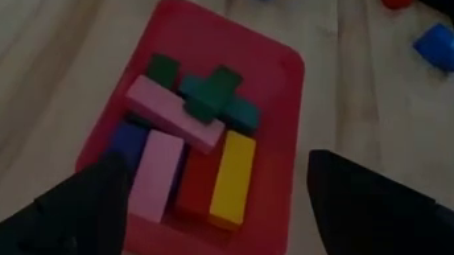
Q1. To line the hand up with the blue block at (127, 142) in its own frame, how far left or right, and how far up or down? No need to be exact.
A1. left by 5 centimeters and down by 8 centimeters

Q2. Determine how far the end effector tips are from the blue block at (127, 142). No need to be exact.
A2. roughly 20 centimeters

